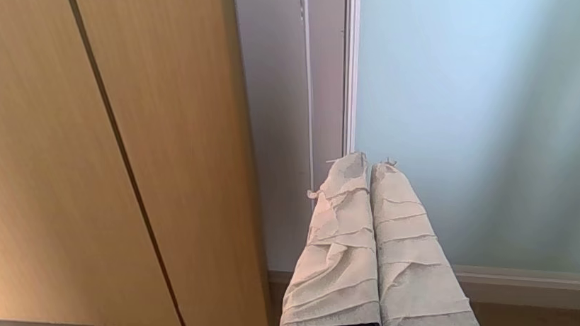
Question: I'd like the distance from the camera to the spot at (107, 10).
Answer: 17.4in.

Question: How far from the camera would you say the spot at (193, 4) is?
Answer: 17.1in.

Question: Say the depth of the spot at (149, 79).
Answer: 18.9in.

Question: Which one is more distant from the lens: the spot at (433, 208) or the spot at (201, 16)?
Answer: The spot at (433, 208).

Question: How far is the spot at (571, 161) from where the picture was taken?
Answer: 25.2in.

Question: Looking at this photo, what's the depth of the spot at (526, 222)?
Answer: 28.3in.

